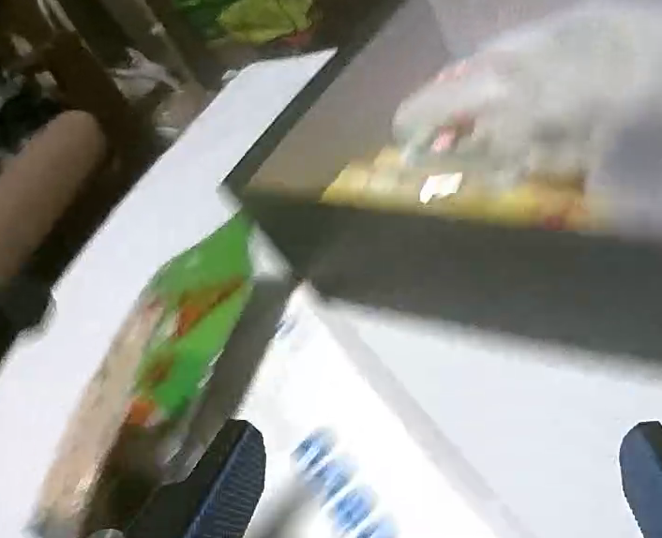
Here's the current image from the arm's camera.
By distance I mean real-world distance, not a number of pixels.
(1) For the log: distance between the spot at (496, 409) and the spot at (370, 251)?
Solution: Approximately 10.9 cm.
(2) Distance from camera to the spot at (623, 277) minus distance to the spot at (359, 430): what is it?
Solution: -9.8 cm, approximately.
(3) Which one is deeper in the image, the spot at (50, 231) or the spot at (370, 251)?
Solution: My answer is the spot at (50, 231).
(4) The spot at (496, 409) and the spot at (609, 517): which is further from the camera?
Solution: My answer is the spot at (496, 409).
